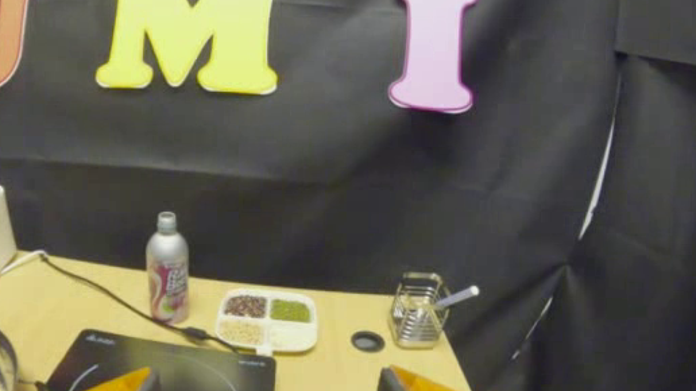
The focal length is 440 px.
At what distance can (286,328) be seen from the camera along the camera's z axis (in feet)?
2.153

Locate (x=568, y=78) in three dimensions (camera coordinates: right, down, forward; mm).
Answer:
(488, -283, 835)

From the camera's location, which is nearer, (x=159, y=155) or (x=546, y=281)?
(x=159, y=155)

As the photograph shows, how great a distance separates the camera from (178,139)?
78.7cm

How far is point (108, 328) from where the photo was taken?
588 millimetres

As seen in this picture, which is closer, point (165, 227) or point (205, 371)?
point (205, 371)

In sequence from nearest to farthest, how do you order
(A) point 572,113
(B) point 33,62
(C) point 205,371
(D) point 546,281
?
(C) point 205,371, (B) point 33,62, (A) point 572,113, (D) point 546,281

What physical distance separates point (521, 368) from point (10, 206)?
1318mm

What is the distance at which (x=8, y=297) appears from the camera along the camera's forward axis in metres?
0.583

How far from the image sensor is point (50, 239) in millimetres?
805

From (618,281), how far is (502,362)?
0.410 metres

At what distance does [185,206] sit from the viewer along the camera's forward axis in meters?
0.826

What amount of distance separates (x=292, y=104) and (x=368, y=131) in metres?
0.155

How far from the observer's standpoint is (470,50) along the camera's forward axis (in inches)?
31.62

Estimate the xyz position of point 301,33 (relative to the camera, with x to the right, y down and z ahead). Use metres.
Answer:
(-0.076, -0.346, 0.774)

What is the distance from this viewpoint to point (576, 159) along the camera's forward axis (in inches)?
34.53

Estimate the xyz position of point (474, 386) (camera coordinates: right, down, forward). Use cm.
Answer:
(36.1, 56.6, 104.8)

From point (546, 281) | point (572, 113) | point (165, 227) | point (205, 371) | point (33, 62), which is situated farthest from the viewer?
point (546, 281)

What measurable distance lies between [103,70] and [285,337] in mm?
651

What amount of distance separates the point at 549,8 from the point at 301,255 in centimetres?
80.9

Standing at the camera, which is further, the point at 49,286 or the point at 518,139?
the point at 518,139

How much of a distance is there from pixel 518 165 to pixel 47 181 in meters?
0.986

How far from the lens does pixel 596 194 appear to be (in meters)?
0.894
